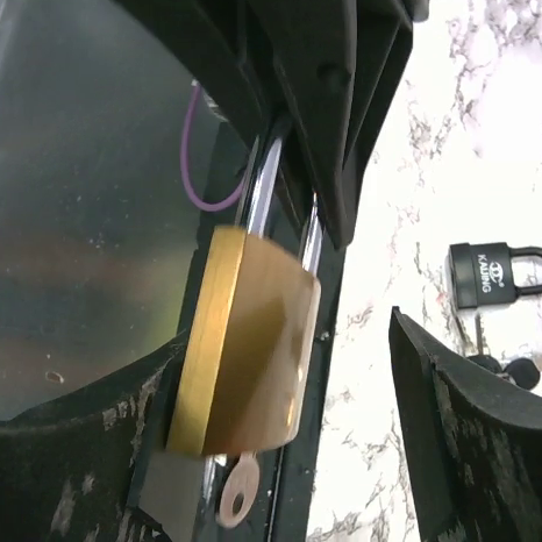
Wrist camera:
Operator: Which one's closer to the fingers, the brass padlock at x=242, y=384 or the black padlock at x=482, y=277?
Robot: brass padlock
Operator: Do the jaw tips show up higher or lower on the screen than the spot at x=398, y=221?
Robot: lower
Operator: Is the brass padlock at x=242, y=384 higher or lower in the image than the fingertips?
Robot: lower
